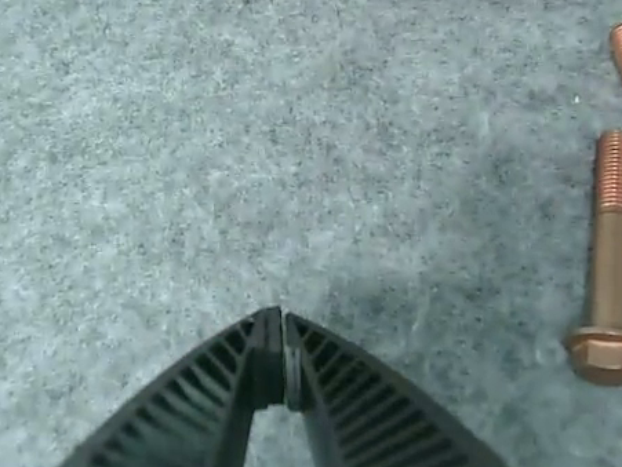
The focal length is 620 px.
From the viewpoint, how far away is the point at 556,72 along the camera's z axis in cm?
20.2

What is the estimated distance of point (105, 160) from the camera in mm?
207

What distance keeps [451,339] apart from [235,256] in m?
0.067

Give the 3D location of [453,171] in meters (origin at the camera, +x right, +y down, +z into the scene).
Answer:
(0.044, -0.019, 0.191)

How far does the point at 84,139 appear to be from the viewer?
21.1cm

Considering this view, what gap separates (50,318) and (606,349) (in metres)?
0.152

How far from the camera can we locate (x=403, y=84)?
20.7 cm

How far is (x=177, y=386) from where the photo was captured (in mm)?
106

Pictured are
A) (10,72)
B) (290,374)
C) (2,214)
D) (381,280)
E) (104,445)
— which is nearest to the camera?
(104,445)

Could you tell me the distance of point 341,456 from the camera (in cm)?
9.1

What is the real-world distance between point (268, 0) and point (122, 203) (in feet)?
0.306

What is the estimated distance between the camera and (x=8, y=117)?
0.218 metres

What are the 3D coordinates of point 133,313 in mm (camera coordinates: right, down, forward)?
(-52, 23, 184)

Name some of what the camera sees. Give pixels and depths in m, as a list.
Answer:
- bolts (608,263): 0.164 m

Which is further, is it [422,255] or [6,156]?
[6,156]

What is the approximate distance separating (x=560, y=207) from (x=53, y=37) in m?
0.188

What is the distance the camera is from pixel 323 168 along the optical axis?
0.197 m

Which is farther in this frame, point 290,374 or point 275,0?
point 275,0
